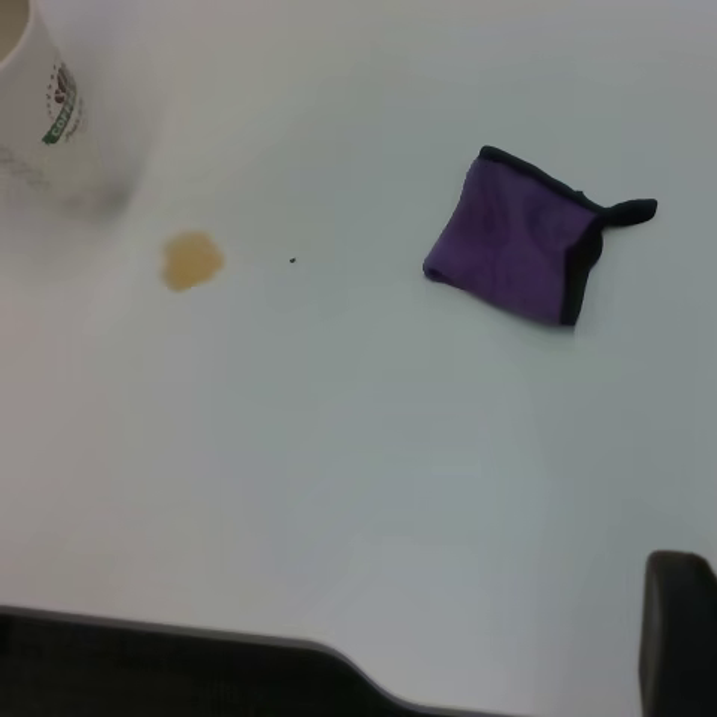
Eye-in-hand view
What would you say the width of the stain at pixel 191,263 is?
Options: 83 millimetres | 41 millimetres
41 millimetres

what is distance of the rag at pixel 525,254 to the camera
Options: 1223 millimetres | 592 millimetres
592 millimetres

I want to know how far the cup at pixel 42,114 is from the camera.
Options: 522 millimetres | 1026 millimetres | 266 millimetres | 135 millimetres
522 millimetres

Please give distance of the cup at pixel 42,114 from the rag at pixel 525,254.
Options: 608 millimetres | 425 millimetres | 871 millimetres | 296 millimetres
296 millimetres

